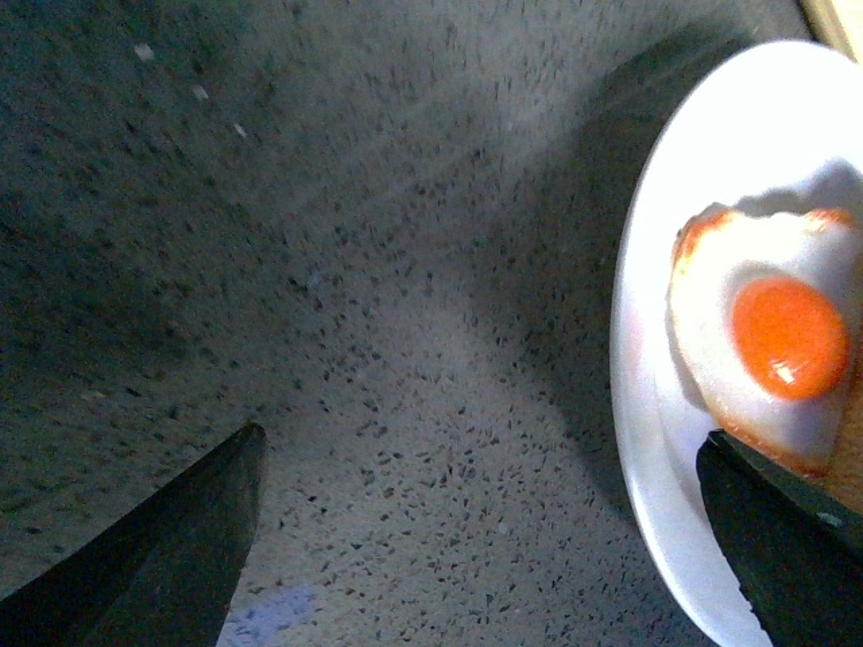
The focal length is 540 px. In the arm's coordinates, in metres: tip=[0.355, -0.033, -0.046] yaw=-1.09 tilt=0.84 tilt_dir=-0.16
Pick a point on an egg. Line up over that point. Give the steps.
Egg: at (782, 339)
Spot straight below the gripper: (384, 431)
Offset right in the image: about 0.122 m
Offset up in the image: about 0.029 m
Image right, in the arm's axes = (cos(yaw), sin(yaw)) = (cos(-1.09), sin(-1.09)) = (0.462, -0.887)
Image up, in the arm's axes = (-sin(yaw), cos(yaw)) = (0.887, 0.462)
Move = offset right * image right + offset up * image up = 0.122 * (0.462, -0.887) + 0.029 * (0.887, 0.462) = (0.082, -0.095) m
New position = tip + move = (0.355, -0.033) + (0.082, -0.095) = (0.437, -0.128) m
Length of the move = sqrt(0.082^2 + (-0.095)^2) = 0.125 m
Already lined up (within 0.02 m)? 0.125 >= 0.02, so no
